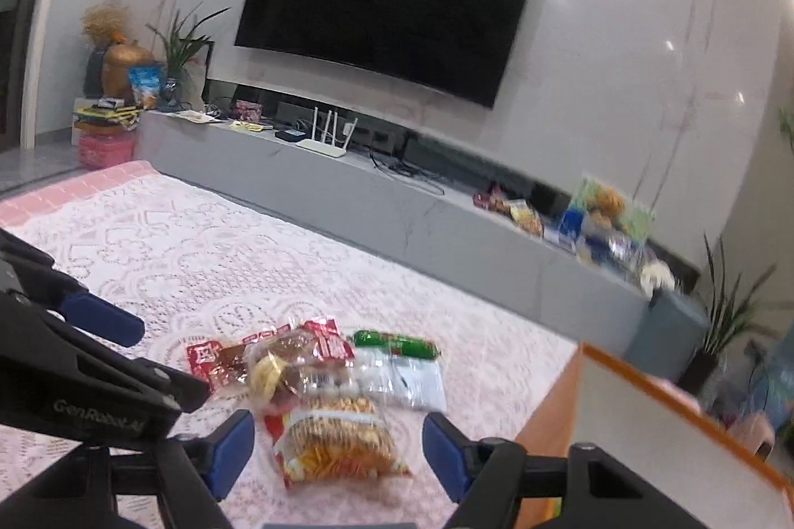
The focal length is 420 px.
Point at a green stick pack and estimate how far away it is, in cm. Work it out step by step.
Location: (394, 343)
Edge pixels: (351, 336), (440, 352)
Size in pixels = √((440 − 351)² + (352 − 336)²) = 90 px
Real size ≈ 9.1 cm
Distance = focal length × real size / size in pixels = 420 × 9.1 / 90 = 42.5 cm
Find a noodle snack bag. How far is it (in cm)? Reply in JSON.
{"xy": [341, 441], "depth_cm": 25.4}
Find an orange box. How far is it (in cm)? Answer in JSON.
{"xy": [655, 446], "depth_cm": 27.4}
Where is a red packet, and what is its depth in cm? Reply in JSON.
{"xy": [229, 360], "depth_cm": 33.0}
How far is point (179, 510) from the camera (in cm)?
6.3
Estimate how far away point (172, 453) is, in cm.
8.8
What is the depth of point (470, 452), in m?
0.098
